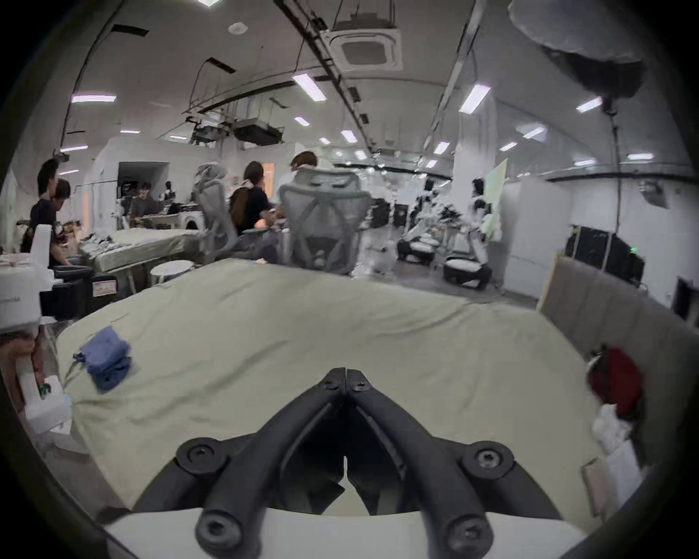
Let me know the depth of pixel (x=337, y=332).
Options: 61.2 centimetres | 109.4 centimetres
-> 61.2 centimetres
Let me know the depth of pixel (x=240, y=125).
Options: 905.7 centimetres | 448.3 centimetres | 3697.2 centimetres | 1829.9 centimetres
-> 448.3 centimetres
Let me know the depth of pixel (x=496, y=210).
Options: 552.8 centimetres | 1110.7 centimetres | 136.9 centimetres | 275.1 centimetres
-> 275.1 centimetres
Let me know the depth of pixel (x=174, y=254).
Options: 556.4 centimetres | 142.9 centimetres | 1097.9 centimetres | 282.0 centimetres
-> 142.9 centimetres
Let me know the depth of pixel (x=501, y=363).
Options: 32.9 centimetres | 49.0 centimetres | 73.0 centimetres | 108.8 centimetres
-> 49.0 centimetres
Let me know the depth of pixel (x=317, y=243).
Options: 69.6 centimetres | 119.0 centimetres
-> 119.0 centimetres
